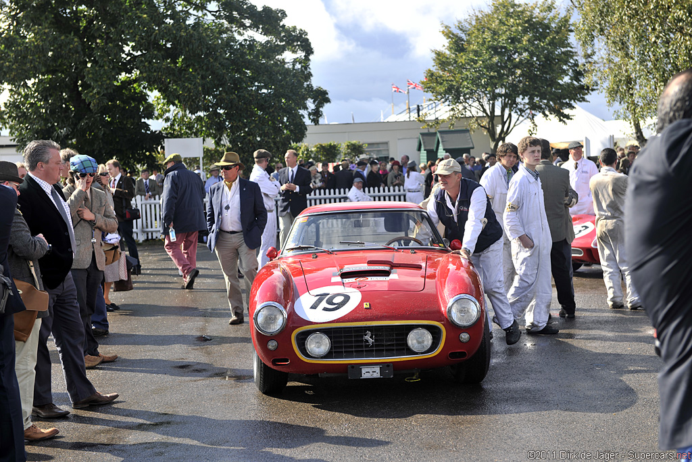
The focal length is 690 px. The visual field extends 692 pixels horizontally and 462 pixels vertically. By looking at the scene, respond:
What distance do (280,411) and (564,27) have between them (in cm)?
3836

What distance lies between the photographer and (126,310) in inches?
386

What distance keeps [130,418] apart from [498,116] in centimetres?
4181

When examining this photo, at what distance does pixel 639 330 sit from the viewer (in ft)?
24.2

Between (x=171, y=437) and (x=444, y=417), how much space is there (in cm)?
187

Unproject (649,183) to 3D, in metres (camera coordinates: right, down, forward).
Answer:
(0.98, -0.15, 2.24)

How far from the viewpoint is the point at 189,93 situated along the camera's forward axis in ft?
71.0

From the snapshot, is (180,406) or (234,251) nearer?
(180,406)

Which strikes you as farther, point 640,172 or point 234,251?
point 234,251

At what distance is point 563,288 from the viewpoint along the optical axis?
809cm

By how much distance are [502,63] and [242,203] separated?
112 ft

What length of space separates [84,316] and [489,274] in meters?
3.97

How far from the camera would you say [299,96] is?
25.3 metres

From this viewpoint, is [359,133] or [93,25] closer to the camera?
[93,25]

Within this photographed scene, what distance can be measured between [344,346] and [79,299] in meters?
2.69

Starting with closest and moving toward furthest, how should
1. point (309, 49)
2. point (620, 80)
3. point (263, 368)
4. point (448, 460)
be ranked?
point (448, 460), point (263, 368), point (620, 80), point (309, 49)

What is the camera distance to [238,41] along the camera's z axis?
2427 cm

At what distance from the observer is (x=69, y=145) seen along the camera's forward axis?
23.3m

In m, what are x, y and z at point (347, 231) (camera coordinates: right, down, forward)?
(0.01, 0.00, 6.61)

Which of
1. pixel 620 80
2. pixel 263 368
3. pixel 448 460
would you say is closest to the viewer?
pixel 448 460

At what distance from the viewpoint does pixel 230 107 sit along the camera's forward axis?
76.1ft

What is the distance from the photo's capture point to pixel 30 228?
479 centimetres

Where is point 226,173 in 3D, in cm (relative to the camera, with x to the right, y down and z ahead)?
(-151, -73, 870)
